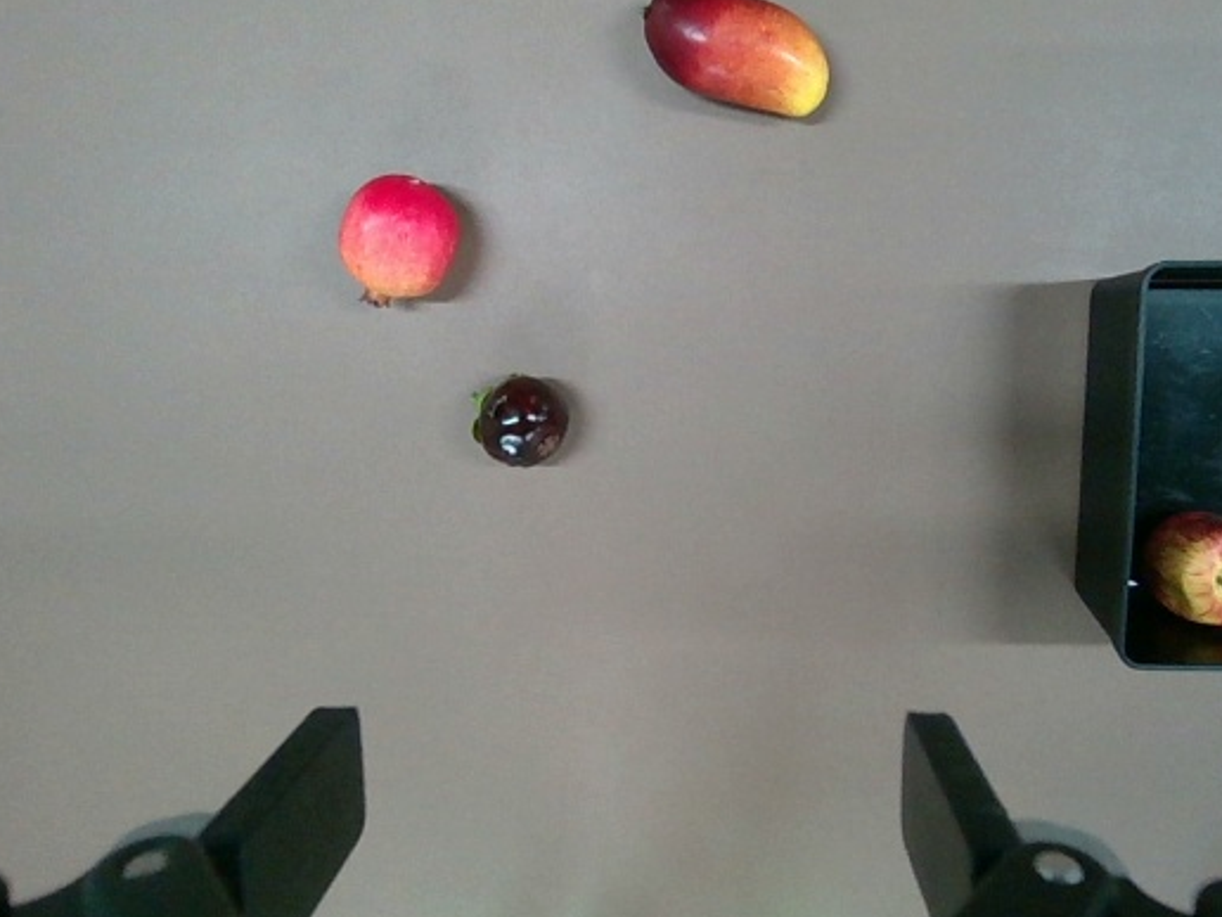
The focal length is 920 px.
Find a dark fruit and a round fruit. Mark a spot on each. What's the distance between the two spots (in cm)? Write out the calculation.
Dark fruit: pixel (522, 415), depth ≈ 59.9 cm
Round fruit: pixel (401, 226), depth ≈ 57.0 cm
Gap in the image plane ≈ 13.7 cm
Depth gap = 59.9 - 57.0 = 2.9 cm
Distance = √(gap in the image plane² + depth gap²) = √(13.7² + 2.9²) = 14.0 cm
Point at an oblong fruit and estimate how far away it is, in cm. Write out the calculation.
Location: (732, 46)
Edge pixels: (646, 26), (827, 71)
Size in the image = √((827 - 646)² + (71 - 26)²) = 187 px
Physical size ≈ 11.6 cm
Distance = focal length × physical size / size in the image = 920 × 11.6 / 187 = 57.1 cm
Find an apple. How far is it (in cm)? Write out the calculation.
Location: (1211, 569)
Edge pixels: (1211, 512), (1211, 624)
Size in the image = 624 - 512 = 112 px
Physical size ≈ 7.0 cm
Distance = focal length × physical size / size in the image = 920 × 7.0 / 112 = 57.5 cm
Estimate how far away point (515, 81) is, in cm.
61.7
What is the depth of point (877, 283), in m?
0.622
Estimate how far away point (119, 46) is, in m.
0.629
